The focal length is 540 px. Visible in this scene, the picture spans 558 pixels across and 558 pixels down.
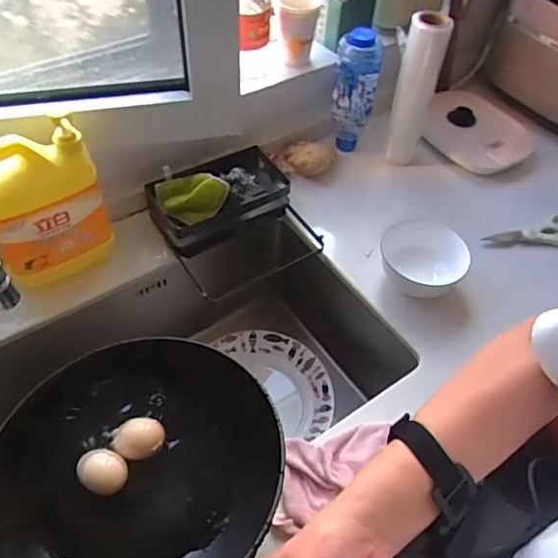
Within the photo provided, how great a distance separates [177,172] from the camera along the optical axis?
83.5 cm

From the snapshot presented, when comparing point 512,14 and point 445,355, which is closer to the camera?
point 445,355

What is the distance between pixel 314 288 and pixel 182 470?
381mm

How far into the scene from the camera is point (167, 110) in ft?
2.389

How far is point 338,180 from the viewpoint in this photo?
955 millimetres

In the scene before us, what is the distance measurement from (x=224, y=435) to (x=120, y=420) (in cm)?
11.4

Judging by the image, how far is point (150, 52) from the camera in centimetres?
82.8

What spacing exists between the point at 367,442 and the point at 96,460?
30.0 cm

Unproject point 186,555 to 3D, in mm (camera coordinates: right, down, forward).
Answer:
(-90, 267, 525)

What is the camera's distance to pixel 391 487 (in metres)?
0.394

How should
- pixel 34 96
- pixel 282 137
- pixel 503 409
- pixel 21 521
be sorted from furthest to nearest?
1. pixel 282 137
2. pixel 34 96
3. pixel 21 521
4. pixel 503 409

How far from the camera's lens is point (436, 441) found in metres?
0.414

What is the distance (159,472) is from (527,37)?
1029mm

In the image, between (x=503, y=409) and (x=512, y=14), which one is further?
(x=512, y=14)

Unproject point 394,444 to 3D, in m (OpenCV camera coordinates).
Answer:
(0.090, 0.129, 0.419)

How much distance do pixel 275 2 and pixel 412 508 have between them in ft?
2.573

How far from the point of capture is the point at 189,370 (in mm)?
613

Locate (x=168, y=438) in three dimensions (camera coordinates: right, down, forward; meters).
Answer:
(-0.120, 0.173, 0.588)

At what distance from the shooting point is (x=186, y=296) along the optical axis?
88.6 cm

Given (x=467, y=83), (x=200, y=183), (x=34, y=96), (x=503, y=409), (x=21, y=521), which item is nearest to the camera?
(x=503, y=409)

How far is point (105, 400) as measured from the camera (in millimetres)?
595

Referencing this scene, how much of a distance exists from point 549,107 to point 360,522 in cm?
103.7

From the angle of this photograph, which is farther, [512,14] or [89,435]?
[512,14]
